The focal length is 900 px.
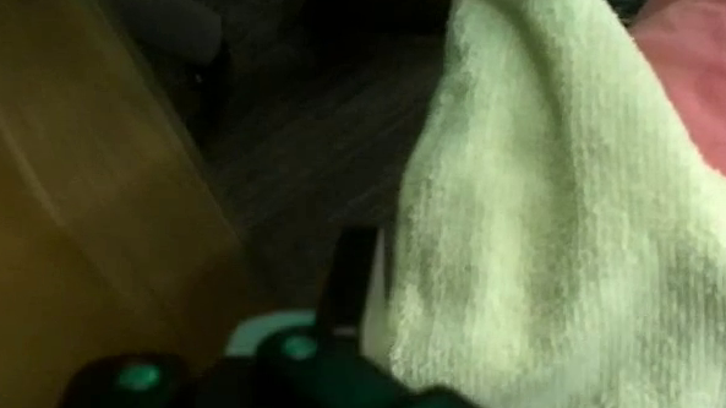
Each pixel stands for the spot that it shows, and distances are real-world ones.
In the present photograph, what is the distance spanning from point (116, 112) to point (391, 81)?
759 millimetres

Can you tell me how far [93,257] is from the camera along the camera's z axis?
694mm

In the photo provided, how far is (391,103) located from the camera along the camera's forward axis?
4.620 ft

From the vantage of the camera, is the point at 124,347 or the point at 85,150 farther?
the point at 85,150

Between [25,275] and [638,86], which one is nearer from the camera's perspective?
[638,86]

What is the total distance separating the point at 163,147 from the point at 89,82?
0.08 meters

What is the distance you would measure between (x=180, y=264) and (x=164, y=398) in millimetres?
579

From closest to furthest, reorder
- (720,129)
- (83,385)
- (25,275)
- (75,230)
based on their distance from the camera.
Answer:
1. (83,385)
2. (720,129)
3. (25,275)
4. (75,230)

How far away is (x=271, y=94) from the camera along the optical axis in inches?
57.80

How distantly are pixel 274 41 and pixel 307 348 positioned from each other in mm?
1387

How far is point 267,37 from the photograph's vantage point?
147.2 centimetres

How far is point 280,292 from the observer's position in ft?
2.20

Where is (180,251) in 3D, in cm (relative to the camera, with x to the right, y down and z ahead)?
(-13.1, 3.4, 67.8)

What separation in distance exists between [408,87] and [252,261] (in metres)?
0.78

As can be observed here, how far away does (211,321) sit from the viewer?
2.193 feet

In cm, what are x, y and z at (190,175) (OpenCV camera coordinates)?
(-12.6, -2.2, 67.9)

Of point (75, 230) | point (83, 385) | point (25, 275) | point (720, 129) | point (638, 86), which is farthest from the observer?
point (75, 230)

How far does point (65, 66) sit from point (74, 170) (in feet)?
0.27

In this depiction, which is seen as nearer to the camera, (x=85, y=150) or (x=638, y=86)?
(x=638, y=86)

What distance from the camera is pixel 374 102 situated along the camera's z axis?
141.6 cm

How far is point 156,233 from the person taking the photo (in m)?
0.68

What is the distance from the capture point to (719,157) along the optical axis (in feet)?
0.73

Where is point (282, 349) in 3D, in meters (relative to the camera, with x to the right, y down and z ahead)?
(-0.010, 0.018, 0.117)
